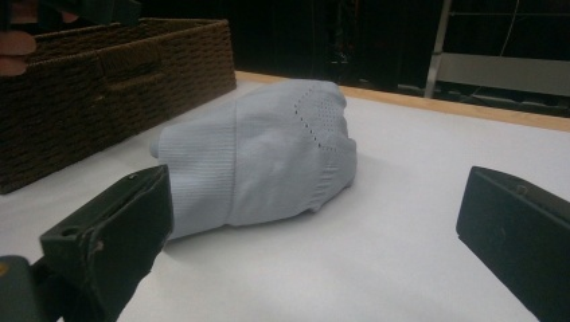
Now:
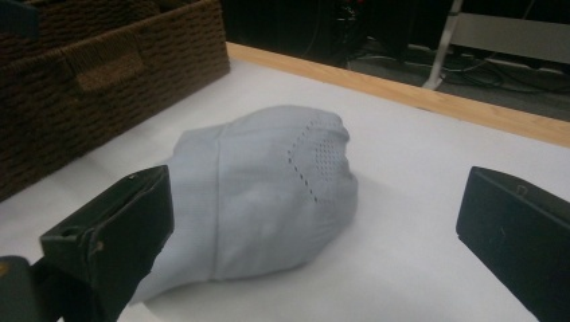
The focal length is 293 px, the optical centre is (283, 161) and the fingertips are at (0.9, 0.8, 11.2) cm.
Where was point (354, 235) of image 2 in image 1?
[354, 195]
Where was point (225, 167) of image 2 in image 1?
[241, 114]
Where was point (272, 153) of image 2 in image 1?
[281, 106]
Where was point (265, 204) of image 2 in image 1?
[276, 144]
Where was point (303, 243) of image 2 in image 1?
[309, 186]
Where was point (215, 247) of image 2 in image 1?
[233, 181]
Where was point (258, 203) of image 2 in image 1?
[270, 143]
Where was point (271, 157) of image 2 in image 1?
[281, 109]
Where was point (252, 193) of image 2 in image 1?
[264, 136]
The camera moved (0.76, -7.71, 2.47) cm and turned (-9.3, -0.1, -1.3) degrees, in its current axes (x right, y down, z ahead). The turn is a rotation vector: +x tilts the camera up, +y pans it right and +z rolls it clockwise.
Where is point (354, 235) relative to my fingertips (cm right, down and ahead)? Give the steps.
Match in image 1: (354, 195)
Lens distortion: small
Without the rotation = (354, 195) rotated by (9.3, 0.1, 1.3) degrees = (354, 149)
Parallax in y = 149 - 235 = -86 px
Pixels from centre = 149 - 161 = -12 px
Depth = (focal length * move down - pixels from centre * move ahead) / parallax = (293 * (-7.71) - (-12) * 2.47) / (-86) = (-2259.03 - (-29.64)) / (-86) = -2229.39 / (-86) = 25.9 cm
Right of the camera = (x - centre x) * depth / focal length = (354 - 283) * 25.9 / 293 = 6.3 cm
Down from the camera = (y - centre y) * depth / focal length = (235 - 161) * 25.9 / 293 = 6.5 cm
Offset = (right, down, depth) - fingertips = (6.3, 6.5, 25.9) - (0.9, 0.8, 11.2) = (5.4, 5.7, 14.7) cm
Between the fingers? no
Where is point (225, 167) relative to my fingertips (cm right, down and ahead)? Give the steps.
Match in image 1: (241, 114)
Lens distortion: small
Without the rotation = (241, 114) rotated by (9.3, 0.1, 1.3) degrees = (241, 62)
Parallax in y = 62 - 167 = -105 px
Pixels from centre = 62 - 161 = -99 px
Depth = (focal length * move down - pixels from centre * move ahead) / parallax = (293 * (-7.71) - (-99) * 2.47) / (-105) = (-2259.03 - (-244.53)) / (-105) = -2014.5 / (-105) = 19.2 cm
Right of the camera = (x - centre x) * depth / focal length = (225 - 283) * 19.2 / 293 = -3.8 cm
Down from the camera = (y - centre y) * depth / focal length = (167 - 161) * 19.2 / 293 = 0.4 cm
Offset = (right, down, depth) - fingertips = (-3.8, 0.4, 19.2) - (0.9, 0.8, 11.2) = (-4.7, -0.4, 8.0) cm
Between the fingers? no
